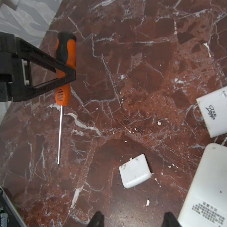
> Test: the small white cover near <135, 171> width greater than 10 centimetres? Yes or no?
No.
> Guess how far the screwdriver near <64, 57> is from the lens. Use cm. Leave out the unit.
23.3
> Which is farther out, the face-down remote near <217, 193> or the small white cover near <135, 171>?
small white cover
